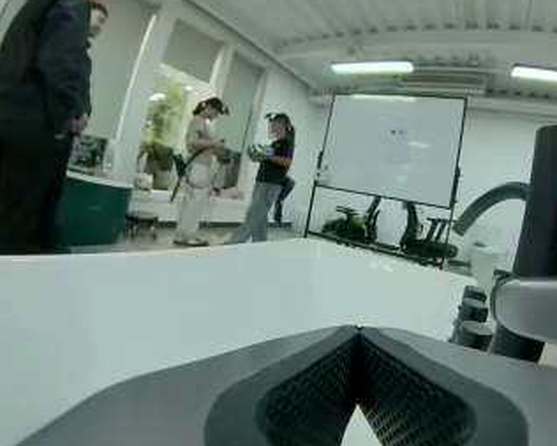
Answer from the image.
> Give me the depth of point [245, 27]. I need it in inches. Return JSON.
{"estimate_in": 120.1}
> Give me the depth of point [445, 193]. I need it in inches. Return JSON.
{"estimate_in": 66.1}
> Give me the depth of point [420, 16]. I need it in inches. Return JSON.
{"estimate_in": 81.1}
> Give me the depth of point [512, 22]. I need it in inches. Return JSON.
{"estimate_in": 59.6}
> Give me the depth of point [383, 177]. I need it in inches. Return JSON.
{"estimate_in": 77.1}
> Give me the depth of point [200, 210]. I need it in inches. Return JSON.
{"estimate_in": 107.4}
